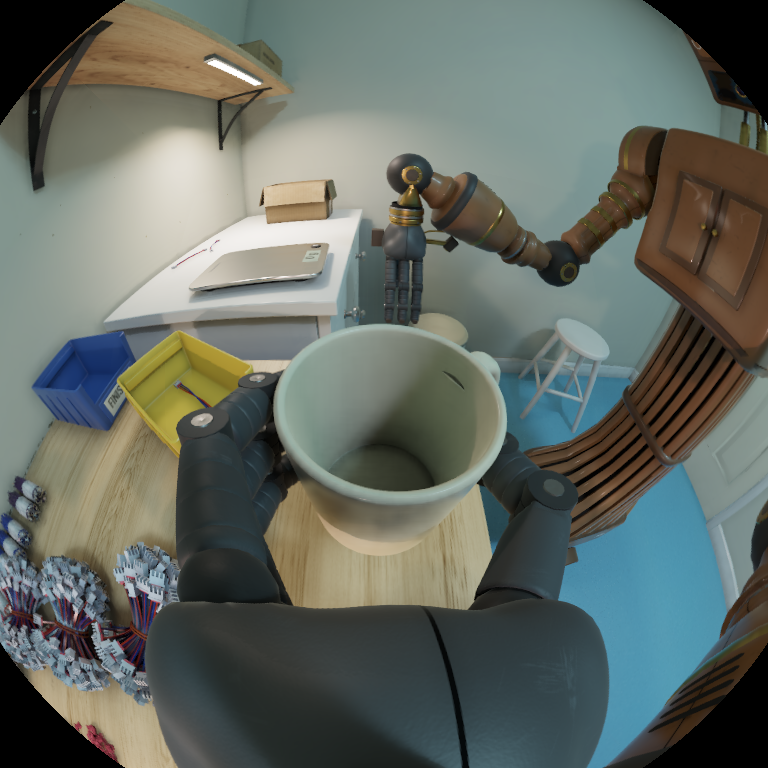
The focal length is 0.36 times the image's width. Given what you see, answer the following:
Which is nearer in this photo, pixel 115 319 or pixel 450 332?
pixel 115 319

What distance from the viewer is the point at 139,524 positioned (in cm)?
16.0

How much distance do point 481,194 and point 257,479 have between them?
1.501 ft

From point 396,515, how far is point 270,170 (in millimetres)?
1156

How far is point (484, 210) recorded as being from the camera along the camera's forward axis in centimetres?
35.7

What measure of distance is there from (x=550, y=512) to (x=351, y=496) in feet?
0.20

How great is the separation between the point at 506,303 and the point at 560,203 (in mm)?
547

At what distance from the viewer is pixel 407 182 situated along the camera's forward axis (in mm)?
345

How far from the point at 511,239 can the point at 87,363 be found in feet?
2.44

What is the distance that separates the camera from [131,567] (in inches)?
3.85

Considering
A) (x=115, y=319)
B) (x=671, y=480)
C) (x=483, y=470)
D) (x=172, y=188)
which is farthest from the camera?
(x=671, y=480)

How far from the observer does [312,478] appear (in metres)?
0.07

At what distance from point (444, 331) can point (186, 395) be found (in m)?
0.93

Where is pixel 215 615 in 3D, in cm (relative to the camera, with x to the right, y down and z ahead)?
(-2.2, 3.0, 2.3)

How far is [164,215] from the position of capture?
1.419ft

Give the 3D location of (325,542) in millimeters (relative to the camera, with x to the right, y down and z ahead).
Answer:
(-43, 118, 181)

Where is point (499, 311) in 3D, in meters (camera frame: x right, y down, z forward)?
(0.553, -0.347, 1.228)

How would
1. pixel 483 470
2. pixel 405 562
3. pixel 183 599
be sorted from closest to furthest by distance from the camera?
pixel 183 599 → pixel 483 470 → pixel 405 562

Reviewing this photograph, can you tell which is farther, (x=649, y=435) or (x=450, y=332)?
(x=450, y=332)

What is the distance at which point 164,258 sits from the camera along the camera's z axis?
477 millimetres

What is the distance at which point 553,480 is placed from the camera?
0.275 feet

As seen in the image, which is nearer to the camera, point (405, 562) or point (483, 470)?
point (483, 470)

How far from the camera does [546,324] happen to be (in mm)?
1273
